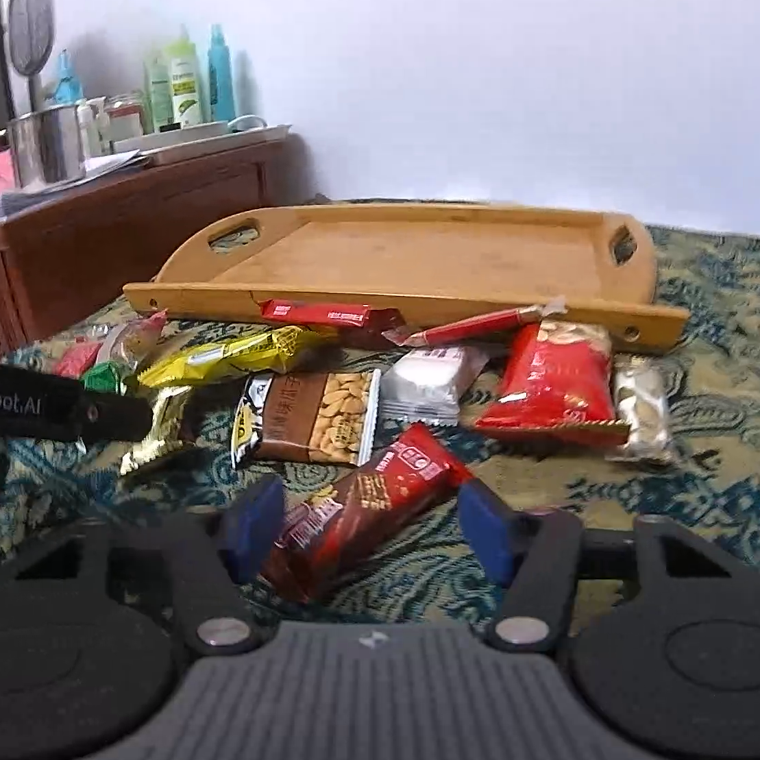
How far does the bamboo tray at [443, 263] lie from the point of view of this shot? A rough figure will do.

The scene depth at the bamboo tray at [443, 263] is 0.38 m.

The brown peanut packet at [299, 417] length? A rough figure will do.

The span of the brown peanut packet at [299, 417] along its longest direction is 0.06 m.

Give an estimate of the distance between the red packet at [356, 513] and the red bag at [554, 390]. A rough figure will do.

The Euclidean distance from the red packet at [356, 513] to the red bag at [554, 390] measures 0.09 m.

